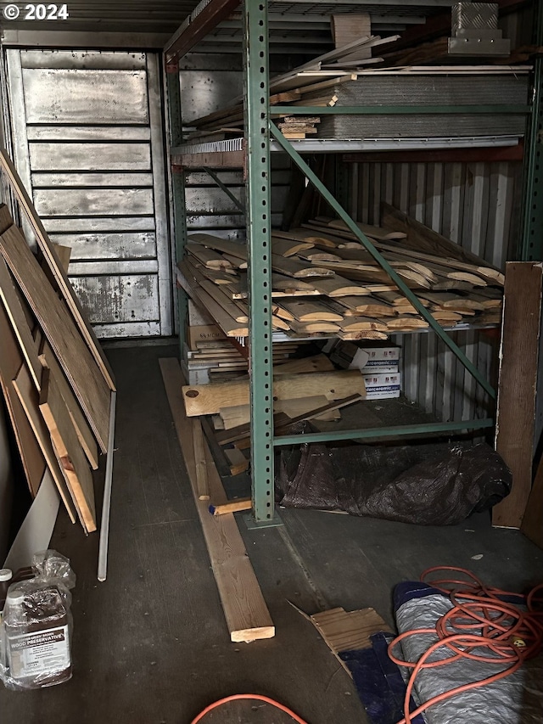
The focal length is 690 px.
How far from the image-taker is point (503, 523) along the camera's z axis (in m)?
3.90

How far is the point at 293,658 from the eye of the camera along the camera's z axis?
9.34 feet

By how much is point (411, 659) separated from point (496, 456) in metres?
1.46

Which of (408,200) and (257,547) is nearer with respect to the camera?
(257,547)

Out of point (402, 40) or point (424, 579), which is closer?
point (424, 579)

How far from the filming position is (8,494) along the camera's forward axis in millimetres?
3787

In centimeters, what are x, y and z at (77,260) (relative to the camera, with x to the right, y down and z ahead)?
(-219, -115, 782)

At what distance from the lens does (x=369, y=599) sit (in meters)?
3.24

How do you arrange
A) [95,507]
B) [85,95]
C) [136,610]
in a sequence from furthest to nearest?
[85,95]
[95,507]
[136,610]

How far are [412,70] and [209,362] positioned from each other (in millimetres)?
3132

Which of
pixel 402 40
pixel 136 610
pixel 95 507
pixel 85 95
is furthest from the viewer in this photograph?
pixel 85 95

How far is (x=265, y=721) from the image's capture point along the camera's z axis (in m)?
2.50

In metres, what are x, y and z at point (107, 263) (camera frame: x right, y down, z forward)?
(-1.88, -1.13, 7.92)

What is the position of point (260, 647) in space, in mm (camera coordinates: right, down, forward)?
(-48, 1202, 2920)

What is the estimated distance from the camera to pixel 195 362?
19.3ft

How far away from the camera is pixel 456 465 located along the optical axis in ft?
12.8

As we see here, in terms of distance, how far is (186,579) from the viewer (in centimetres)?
343

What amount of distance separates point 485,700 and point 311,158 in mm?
6022

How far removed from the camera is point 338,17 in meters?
4.12

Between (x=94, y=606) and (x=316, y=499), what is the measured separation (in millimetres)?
1434

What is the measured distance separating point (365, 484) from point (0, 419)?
2.11m

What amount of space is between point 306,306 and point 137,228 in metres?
4.59

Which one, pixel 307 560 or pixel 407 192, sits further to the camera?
pixel 407 192
